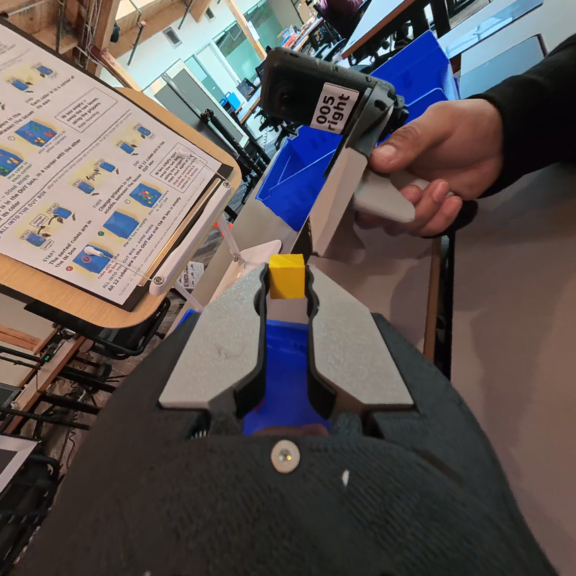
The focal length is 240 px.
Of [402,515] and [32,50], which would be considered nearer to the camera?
[402,515]

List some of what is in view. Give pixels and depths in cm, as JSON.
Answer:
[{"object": "yellow cube", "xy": [286, 280], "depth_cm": 13.3}]

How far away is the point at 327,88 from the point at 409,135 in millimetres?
85

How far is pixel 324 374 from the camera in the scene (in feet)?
0.232

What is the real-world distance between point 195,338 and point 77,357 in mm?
4712

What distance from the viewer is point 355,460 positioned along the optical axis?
49mm

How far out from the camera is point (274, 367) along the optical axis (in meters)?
0.306

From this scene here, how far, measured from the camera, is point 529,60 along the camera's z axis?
0.332 meters

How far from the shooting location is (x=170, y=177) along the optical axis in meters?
0.372

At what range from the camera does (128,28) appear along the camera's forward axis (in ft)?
15.969

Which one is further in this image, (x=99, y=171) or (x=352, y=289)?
(x=99, y=171)

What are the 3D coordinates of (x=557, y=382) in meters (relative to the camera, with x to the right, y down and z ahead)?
(0.169, 0.059, 0.152)

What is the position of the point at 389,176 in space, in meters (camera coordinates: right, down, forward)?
(0.074, -0.082, 0.176)

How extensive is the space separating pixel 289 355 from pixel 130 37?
772.4cm

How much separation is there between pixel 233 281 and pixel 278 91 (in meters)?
0.363

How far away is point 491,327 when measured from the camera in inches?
7.43

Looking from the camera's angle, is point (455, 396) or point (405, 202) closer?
point (455, 396)

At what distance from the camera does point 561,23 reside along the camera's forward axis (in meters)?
0.334
